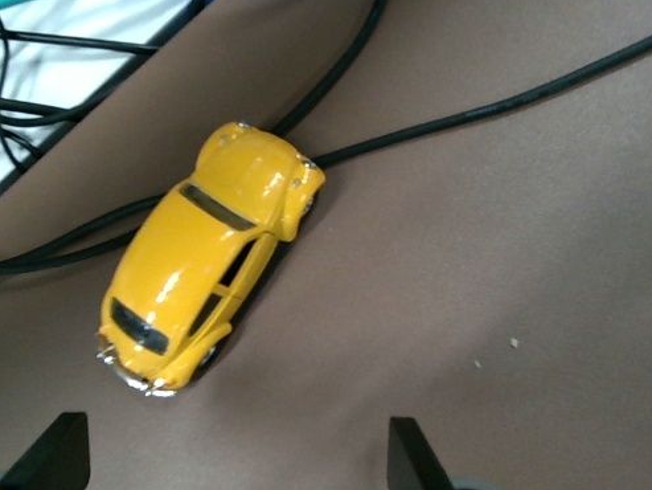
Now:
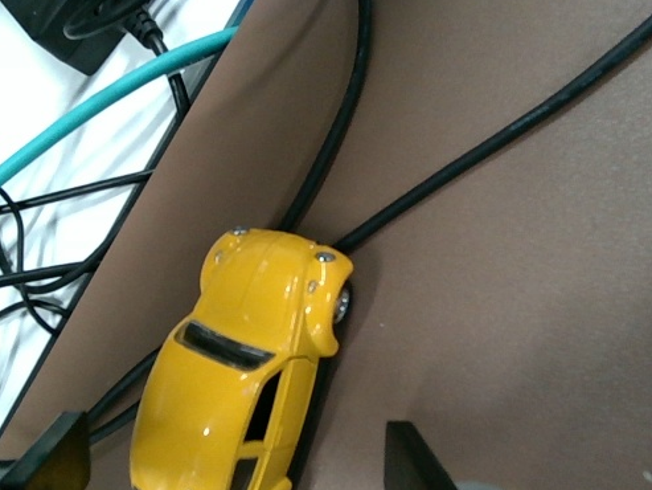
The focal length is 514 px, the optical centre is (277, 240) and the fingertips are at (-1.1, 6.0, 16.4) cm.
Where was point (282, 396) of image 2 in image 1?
[252, 258]
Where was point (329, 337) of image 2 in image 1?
[295, 226]
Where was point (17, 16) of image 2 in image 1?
out of view
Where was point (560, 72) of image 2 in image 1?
[511, 85]
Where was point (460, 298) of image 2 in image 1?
[394, 225]
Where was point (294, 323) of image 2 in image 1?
[275, 207]
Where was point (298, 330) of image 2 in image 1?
[276, 213]
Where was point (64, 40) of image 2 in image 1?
out of view
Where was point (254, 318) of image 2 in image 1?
[245, 194]
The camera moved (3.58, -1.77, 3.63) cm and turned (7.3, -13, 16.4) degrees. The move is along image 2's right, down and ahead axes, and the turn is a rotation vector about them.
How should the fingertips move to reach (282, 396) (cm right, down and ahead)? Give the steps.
Match in image 1: (252, 258)
Lens distortion: small
Corrected for the turn = (252, 258) rotated by (-7.3, 13, -16.4) degrees = (385, 314)
Shift in x = 385 − 282 = 103 px
Pixels from centre = 385 − 277 = 108 px
Depth = (focal length × move right − pixels from centre × move ahead) ÷ shift = (514 × 3.58 − 108 × 3.63) ÷ 103 = (1840.12 − 392.04) ÷ 103 = 1448.08 ÷ 103 = 14.1 cm
Right of the camera = (x − centre x) × depth ÷ focal length = (282 − 277) × 14.1 ÷ 514 = 0.1 cm
Down from the camera = (y − centre y) × depth ÷ focal length = (396 − 240) × 14.1 ÷ 514 = 4.3 cm
Offset = (right, down, depth) − fingertips = (0.1, 4.3, 14.1) − (-1.1, 6.0, 16.4) = (1.2, -1.7, -2.3) cm
Between the fingers? no
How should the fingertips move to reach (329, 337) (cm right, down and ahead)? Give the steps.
Match in image 1: (295, 226)
Lens distortion: small
Corrected for the turn = (295, 226) rotated by (-7.3, 13, -16.4) degrees = (418, 270)
Shift in x = 418 − 329 = 89 px
Pixels from centre = 418 − 277 = 141 px
Depth = (focal length × move right − pixels from centre × move ahead) ÷ shift = (514 × 3.58 − 141 × 3.63) ÷ 89 = (1840.12 − 511.83) ÷ 89 = 1328.29 ÷ 89 = 14.9 cm
Right of the camera = (x − centre x) × depth ÷ focal length = (329 − 277) × 14.9 ÷ 514 = 1.5 cm
Down from the camera = (y − centre y) × depth ÷ focal length = (337 − 240) × 14.9 ÷ 514 = 2.8 cm
Offset = (right, down, depth) − fingertips = (1.5, 2.8, 14.9) − (-1.1, 6.0, 16.4) = (2.6, -3.2, -1.5) cm
Between the fingers? no
